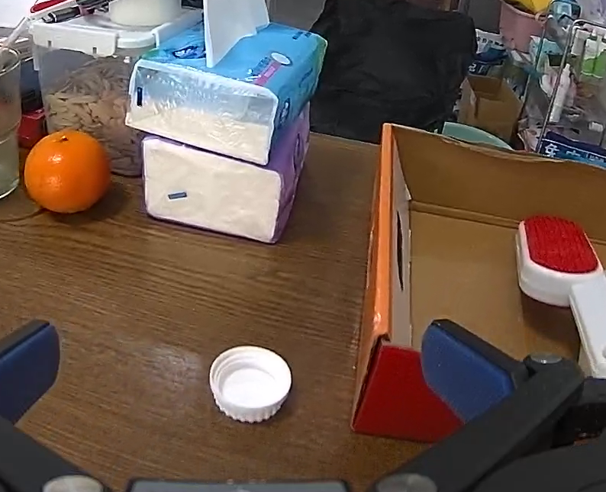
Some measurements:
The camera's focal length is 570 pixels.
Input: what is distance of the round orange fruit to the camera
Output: 37.4 cm.
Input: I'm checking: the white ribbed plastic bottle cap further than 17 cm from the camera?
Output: Yes.
